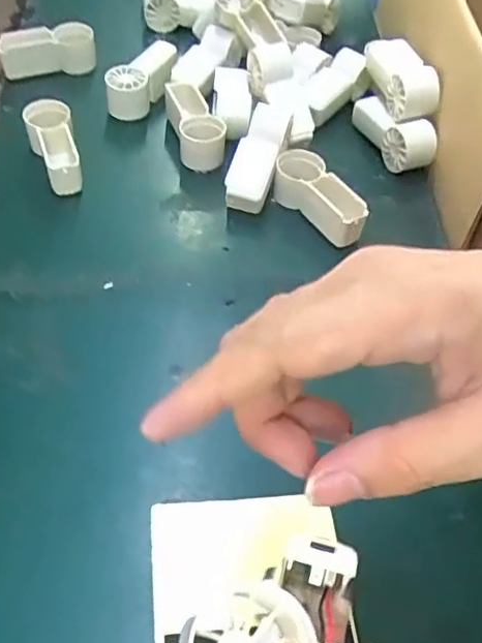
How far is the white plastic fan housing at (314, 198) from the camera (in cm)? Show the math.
Edge pixels: (275, 163), (363, 229)
Real size ≈ 8.9 cm
Apparent size = √((363 − 275)² + (229 − 163)²) = 110 px
Focal length ≈ 620 px
Depth = focal length × real size ÷ apparent size = 620 × 8.9 ÷ 110 = 50.2 cm
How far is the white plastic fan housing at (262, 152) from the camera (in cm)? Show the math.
Edge pixels: (275, 106), (238, 210)
Real size ≈ 9.2 cm
Apparent size = √((275 − 238)² + (210 − 106)²) = 110 px
Depth = focal length × real size ÷ apparent size = 620 × 9.2 ÷ 110 = 51.9 cm
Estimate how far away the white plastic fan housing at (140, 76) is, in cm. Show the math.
Edge pixels: (106, 99), (176, 57)
Real size ≈ 7.8 cm
Apparent size = √((176 − 106)² + (99 − 57)²) = 82 px
Depth = focal length × real size ÷ apparent size = 620 × 7.8 ÷ 82 = 59.0 cm
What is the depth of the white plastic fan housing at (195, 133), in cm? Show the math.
Edge pixels: (183, 82), (211, 172)
Real size ≈ 8.4 cm
Apparent size = √((211 − 183)² + (172 − 82)²) = 94 px
Depth = focal length × real size ÷ apparent size = 620 × 8.4 ÷ 94 = 55.4 cm
